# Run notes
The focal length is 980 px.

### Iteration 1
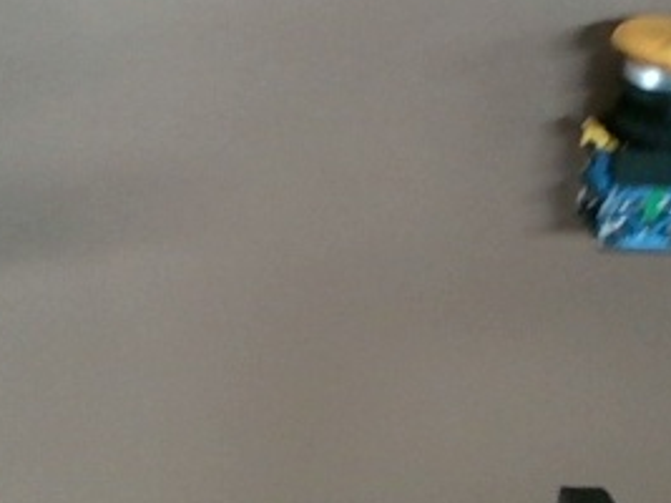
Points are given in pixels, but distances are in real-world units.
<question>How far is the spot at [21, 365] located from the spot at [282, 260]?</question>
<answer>The distance is about 11.0 cm.</answer>
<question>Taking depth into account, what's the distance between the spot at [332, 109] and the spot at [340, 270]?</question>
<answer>It's about 6.4 cm.</answer>

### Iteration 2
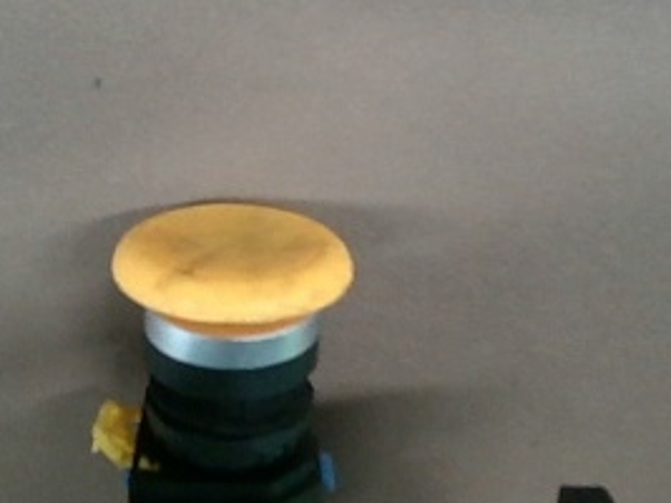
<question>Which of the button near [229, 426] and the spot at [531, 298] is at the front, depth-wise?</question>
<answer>The button near [229, 426] is closest.</answer>
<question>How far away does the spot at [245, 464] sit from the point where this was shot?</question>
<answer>I'd say 16.2 cm.</answer>
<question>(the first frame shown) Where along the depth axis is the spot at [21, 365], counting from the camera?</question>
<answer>Maybe 37.9 cm.</answer>
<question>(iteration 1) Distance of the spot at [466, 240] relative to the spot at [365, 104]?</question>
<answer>Close to 6.7 cm.</answer>

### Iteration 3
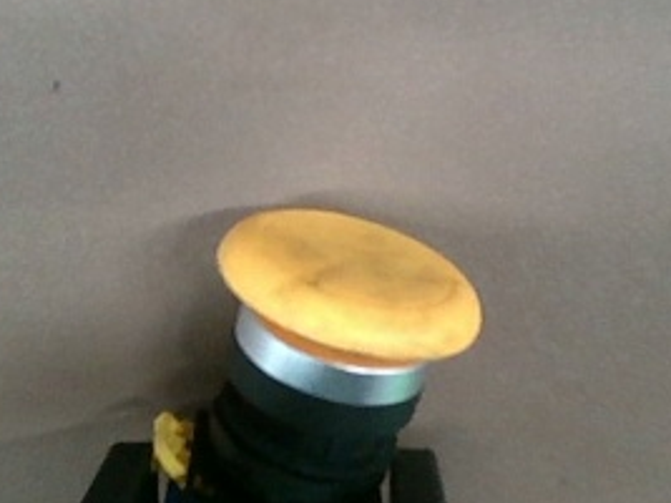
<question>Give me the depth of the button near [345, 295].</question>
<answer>That's 13.3 cm.</answer>
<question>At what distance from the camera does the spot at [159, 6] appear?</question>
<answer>That's 14.3 cm.</answer>
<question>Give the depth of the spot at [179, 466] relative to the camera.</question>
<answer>It's about 14.9 cm away.</answer>

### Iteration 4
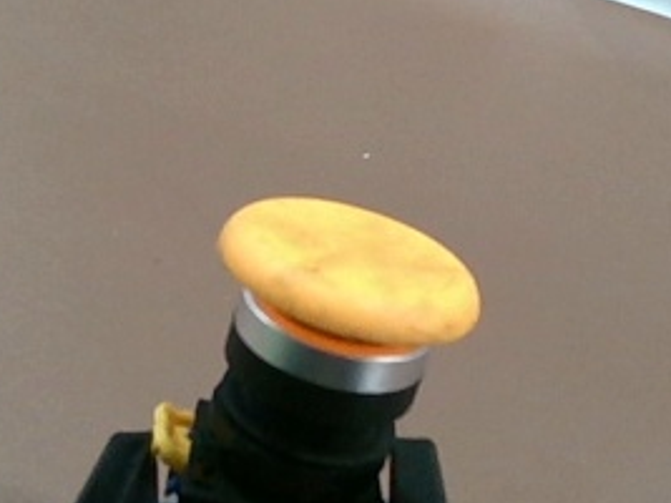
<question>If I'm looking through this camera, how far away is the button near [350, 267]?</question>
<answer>Somewhere near 13.4 cm.</answer>
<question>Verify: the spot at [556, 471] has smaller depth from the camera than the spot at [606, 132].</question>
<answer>yes</answer>
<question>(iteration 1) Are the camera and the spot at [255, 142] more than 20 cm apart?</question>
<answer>yes</answer>
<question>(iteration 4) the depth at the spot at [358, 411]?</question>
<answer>That's 13.2 cm.</answer>
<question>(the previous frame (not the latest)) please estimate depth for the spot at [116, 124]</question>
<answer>Depth: 14.9 cm.</answer>
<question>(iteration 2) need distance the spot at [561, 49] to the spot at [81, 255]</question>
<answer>approx 9.3 cm</answer>
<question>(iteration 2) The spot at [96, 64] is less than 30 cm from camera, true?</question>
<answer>yes</answer>
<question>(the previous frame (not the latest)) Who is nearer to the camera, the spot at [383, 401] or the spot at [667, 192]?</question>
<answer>Going with the spot at [383, 401].</answer>
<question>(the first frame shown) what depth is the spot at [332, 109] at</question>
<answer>That's 33.9 cm.</answer>
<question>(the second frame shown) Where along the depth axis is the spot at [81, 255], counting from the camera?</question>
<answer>The camera is 17.6 cm from the spot at [81, 255].</answer>
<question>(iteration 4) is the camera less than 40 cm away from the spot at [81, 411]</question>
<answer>yes</answer>
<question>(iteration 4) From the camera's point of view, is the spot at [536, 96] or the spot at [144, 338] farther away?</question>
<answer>The spot at [536, 96], I'd say.</answer>
